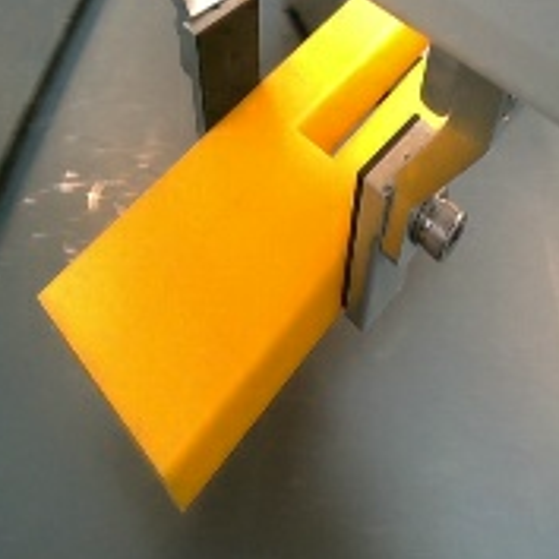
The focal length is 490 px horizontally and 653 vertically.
Checking: how far is the spot at <538, 367> from my camera right now, in m? Answer in a sentence.
I'd say 0.194 metres.
Identify whichever of the spot at <61, 134> and the spot at <456, 440> lies farther from the camera. Answer in a sentence.
The spot at <61, 134> is deeper.
Estimate depth: the spot at <165, 213>. In m, please. Tell me briefly.
0.125 metres from the camera.
Does the gap between the lens and the spot at <30, 4> exceed 0.14 metres?
yes
I'm trying to figure out if the spot at <200, 48> or the spot at <399, 159> is closer to the camera. Which? Tell me briefly.
Closer: the spot at <399, 159>
How far apart, point to point, are the spot at <456, 440> and the spot at <61, 134>, in m? Tell me briefly.
~0.210 metres
how far away is the spot at <165, 213> from the spot at <538, 367>
In m, please. Tell me briefly.
Somewhere around 0.153 metres.
